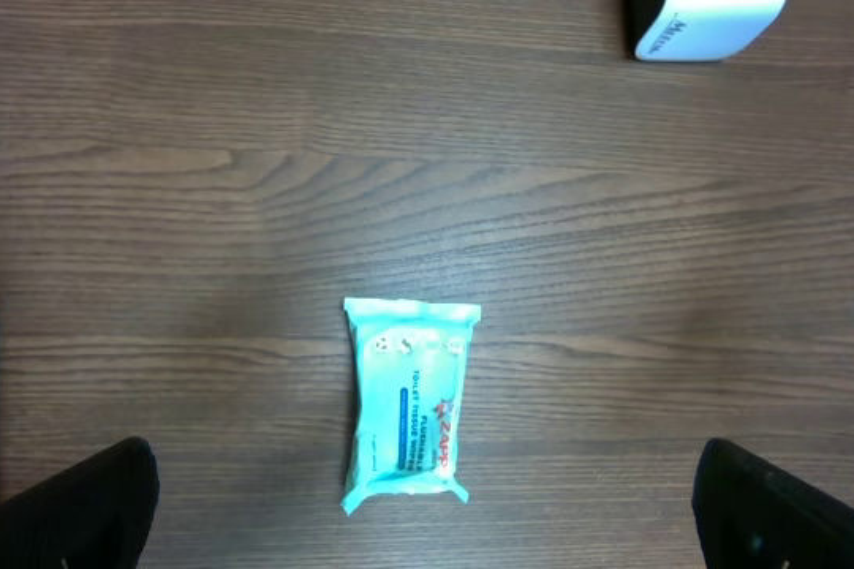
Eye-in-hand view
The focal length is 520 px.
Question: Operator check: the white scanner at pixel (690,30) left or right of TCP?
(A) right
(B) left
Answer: (A) right

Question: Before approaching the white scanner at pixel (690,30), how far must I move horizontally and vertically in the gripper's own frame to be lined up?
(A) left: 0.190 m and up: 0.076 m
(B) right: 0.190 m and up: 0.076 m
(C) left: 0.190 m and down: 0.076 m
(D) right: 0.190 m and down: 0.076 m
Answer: (B) right: 0.190 m and up: 0.076 m

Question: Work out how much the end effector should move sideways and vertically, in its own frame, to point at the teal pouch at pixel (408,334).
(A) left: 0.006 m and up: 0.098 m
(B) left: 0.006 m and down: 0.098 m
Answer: (B) left: 0.006 m and down: 0.098 m

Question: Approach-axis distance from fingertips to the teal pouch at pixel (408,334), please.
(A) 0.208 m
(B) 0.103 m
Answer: (A) 0.208 m

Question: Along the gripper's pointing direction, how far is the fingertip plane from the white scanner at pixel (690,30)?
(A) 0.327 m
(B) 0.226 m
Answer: (A) 0.327 m

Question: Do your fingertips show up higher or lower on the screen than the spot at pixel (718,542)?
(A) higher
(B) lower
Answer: (A) higher

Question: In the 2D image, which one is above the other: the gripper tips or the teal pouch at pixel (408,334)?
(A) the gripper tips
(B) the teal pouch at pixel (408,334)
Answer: (B) the teal pouch at pixel (408,334)

